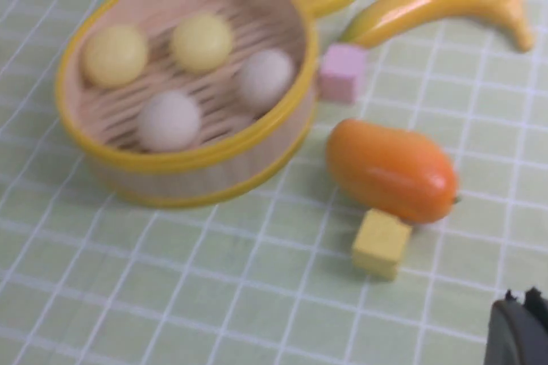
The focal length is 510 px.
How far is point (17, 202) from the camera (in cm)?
46.8
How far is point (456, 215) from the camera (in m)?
0.41
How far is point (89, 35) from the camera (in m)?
0.48
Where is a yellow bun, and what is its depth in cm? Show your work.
Pixel: (116, 47)
Edges: (81, 62), (147, 51)
Size in pixels = √((147 - 81)² + (62 - 51)²) = 67 px
Actual size ≈ 5.9 cm
Depth = focal length × actual size / size in pixels = 510 × 5.9 / 67 = 44.9 cm
